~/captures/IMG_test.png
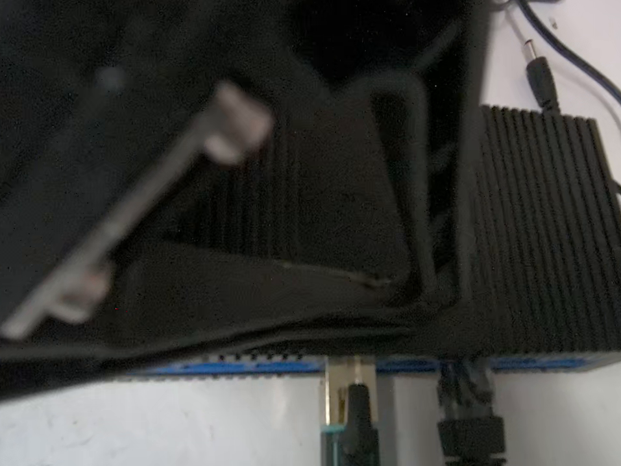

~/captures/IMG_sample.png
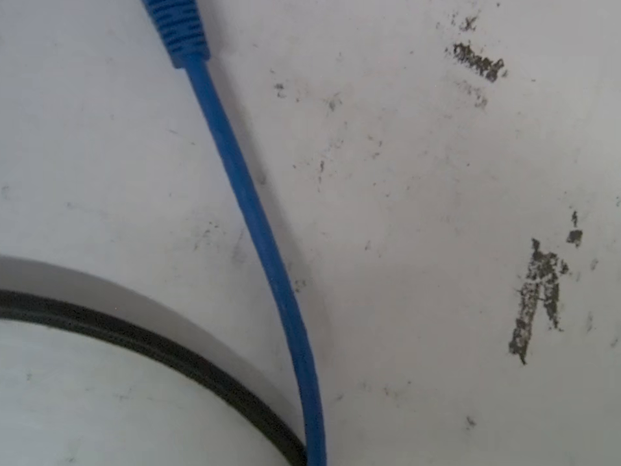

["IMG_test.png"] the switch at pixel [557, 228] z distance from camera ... 11 cm
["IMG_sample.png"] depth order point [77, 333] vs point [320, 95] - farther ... Point [320, 95]
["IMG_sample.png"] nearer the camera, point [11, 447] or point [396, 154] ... Point [11, 447]
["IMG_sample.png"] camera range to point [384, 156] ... 15 cm
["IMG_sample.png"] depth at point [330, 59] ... 15 cm
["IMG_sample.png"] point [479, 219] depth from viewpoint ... 16 cm
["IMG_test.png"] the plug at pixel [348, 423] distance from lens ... 9 cm
